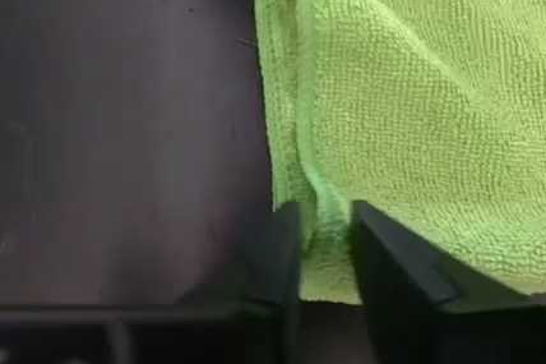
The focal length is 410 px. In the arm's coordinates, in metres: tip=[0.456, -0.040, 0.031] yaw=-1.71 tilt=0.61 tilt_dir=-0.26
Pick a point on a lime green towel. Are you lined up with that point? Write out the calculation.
Lime green towel: at (477, 49)
Where the gripper would land if lowered straight down: (312, 228)
Offset right in the image ~ 0.053 m
Offset up in the image ~ 0.059 m
Image right, in the arm's axes = (cos(yaw), sin(yaw)) = (cos(-1.71), sin(-1.71)) = (-0.139, -0.990)
Image up, in the arm's axes = (-sin(yaw), cos(yaw)) = (0.990, -0.139)
Move = offset right * image right + offset up * image up = 0.053 * (-0.139, -0.990) + 0.059 * (0.990, -0.139) = (0.051, -0.061) m
New position = tip + move = (0.456, -0.040) + (0.051, -0.061) = (0.507, -0.101) m
Distance to move = sqrt(0.051**2 + (-0.061)**2) = 0.080 m
Lined up (within 0.02 m)? 0.080 >= 0.02, so no
